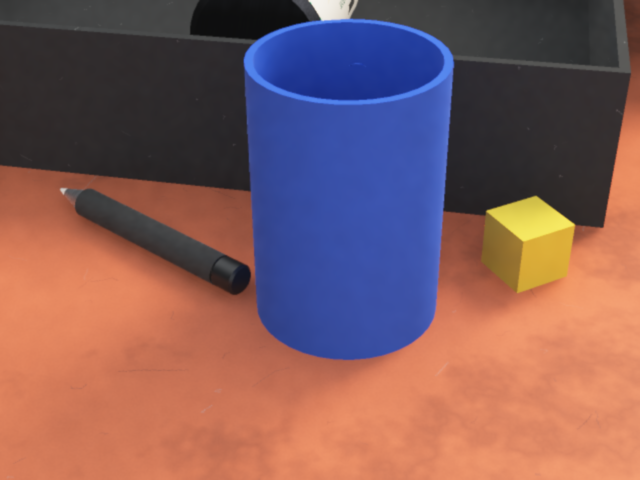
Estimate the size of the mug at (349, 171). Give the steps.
Physical size ≈ 12.7 cm
Opposite edges: (349, 19), (349, 359)
Size in the image = 359 − 19 = 340 px
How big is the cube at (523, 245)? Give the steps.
Physical size ≈ 4.1 cm
Opposite edges: (481, 258), (573, 230)
Size in the image = √((573 − 481)² + (258 − 230)²) = 96 px
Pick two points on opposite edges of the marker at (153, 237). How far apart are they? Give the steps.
Physical size ≈ 1.3 cm
Opposite edges: (147, 250), (161, 223)
Size in the image = √((161 − 147)² + (250 − 223)²) = 30 px
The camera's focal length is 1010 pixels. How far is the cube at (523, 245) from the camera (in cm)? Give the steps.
Depth = focal length × physical size ÷ size in the image = 1010 × 4.1 ÷ 96 = 43.1 cm
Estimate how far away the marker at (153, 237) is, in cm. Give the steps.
Depth = focal length × physical size ÷ size in the image = 1010 × 1.3 ÷ 30 = 43.8 cm
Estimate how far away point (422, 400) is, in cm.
35.9
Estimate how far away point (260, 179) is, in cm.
35.5
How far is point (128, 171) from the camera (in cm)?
48.8
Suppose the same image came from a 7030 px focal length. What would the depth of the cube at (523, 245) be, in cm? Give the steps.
Depth = focal length × physical size ÷ size in the image = 7030 × 4.1 ÷ 96 = 300.2 cm
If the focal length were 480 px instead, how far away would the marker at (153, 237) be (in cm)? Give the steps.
Depth = focal length × physical size ÷ size in the image = 480 × 1.3 ÷ 30 = 20.8 cm
